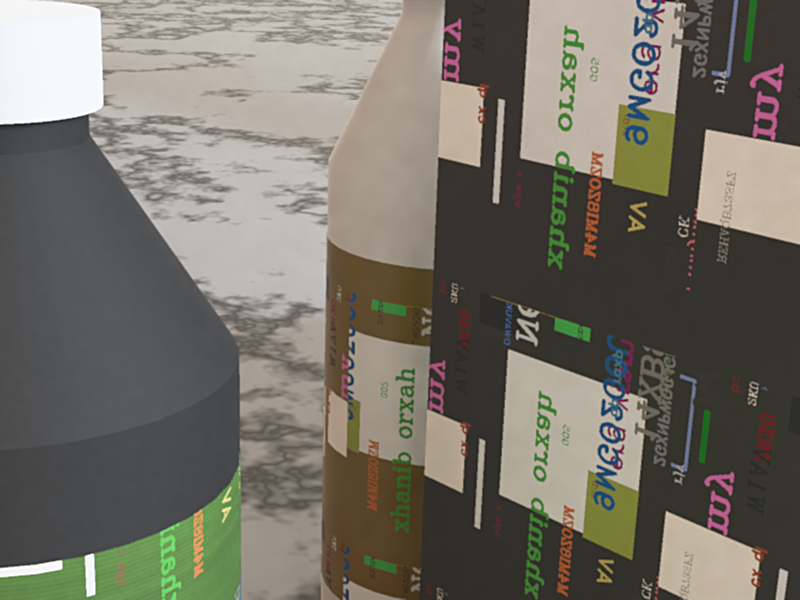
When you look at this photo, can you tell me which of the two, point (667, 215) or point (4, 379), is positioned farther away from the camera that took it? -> point (667, 215)
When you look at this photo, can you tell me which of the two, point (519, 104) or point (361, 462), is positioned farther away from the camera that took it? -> point (361, 462)
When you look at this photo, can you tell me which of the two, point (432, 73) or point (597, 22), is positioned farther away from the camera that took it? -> point (432, 73)
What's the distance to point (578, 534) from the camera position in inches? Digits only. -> 9.9
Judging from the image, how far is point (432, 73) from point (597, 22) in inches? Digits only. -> 2.7
